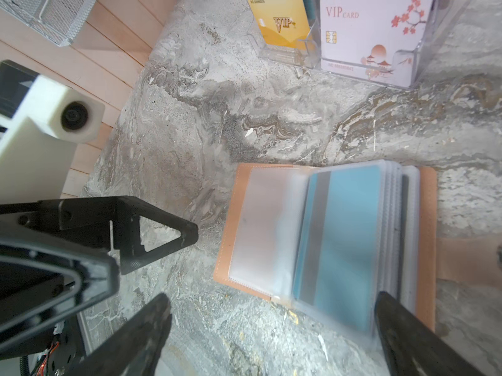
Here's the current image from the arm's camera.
With the photo rotated by one half turn, is the snap strap at 479,257 to the right or left of the blue credit card at 349,243?
[A] right [B] left
B
To bring the snap strap at 479,257 horizontally closer to the blue credit card at 349,243, is moving it rightward in the image the wrong way?
[A] no [B] yes
B
